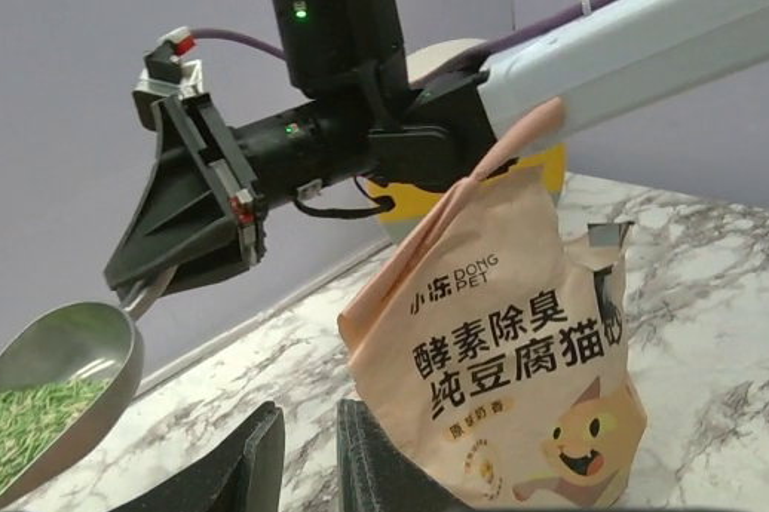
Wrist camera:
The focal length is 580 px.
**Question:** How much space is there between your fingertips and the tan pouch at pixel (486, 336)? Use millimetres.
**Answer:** 229 millimetres

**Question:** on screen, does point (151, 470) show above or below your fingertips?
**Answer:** Below

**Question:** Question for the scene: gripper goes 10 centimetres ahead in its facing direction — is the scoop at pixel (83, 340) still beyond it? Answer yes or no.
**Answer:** Yes

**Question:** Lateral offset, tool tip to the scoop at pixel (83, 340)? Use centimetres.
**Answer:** 13.7 centimetres left

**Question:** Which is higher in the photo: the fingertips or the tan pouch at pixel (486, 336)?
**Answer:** The tan pouch at pixel (486, 336)

